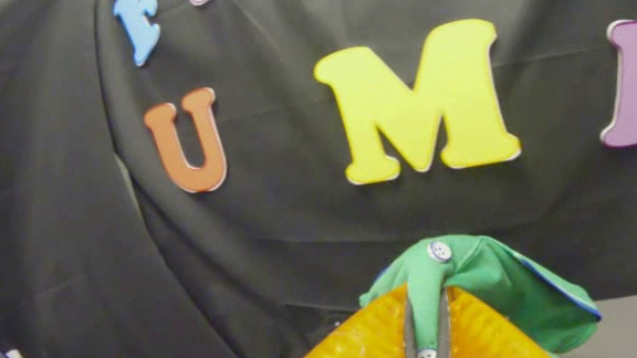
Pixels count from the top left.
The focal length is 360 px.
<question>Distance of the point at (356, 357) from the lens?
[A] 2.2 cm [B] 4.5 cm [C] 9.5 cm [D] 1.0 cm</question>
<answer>[C]</answer>
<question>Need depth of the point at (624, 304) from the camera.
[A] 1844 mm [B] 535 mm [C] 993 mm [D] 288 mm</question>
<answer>[D]</answer>
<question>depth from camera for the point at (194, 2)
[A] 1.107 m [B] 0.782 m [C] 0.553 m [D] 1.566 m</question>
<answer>[B]</answer>
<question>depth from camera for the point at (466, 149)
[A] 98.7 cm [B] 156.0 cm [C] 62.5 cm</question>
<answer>[C]</answer>
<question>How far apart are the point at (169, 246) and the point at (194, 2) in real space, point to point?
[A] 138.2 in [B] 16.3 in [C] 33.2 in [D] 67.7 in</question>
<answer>[C]</answer>
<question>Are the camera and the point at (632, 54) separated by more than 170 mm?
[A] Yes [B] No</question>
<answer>[A]</answer>
